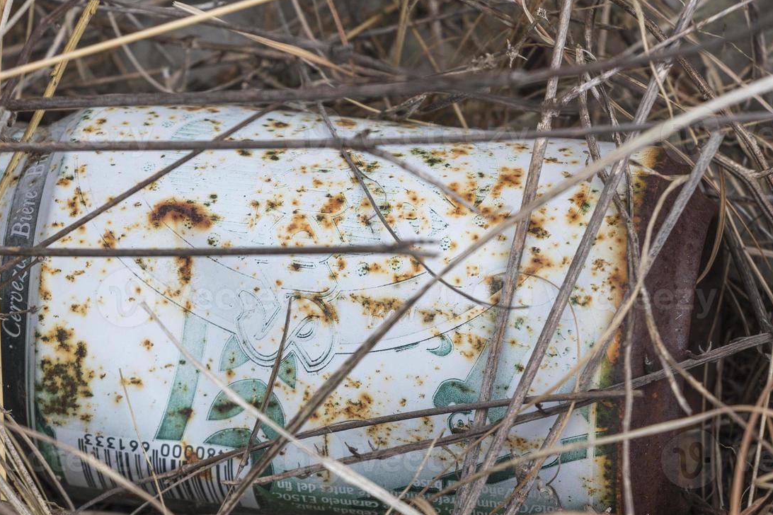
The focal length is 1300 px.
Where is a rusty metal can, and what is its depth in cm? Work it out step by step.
Position in the image: (327, 309)
Edge pixels: (4, 288), (686, 345)
Span in the image = √((686 - 4)² + (345 - 288)²) = 684 px
Physical span ≈ 10.9 cm
Depth = focal length · physical span / span in the image = 1300 · 10.9 / 684 = 20.7 cm
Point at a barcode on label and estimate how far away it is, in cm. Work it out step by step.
Position in the image: (158, 466)
Edge pixels: (81, 462), (235, 478)
Span in the image = √((235 - 81)² + (478 - 462)²) = 155 px
Physical span ≈ 2.5 cm
Depth = focal length · physical span / span in the image = 1300 · 2.5 / 155 = 21.0 cm
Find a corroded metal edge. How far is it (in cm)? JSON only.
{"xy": [674, 339], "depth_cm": 19.9}
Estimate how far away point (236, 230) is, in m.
0.206
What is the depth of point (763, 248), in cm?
24.0
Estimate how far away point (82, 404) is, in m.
0.209
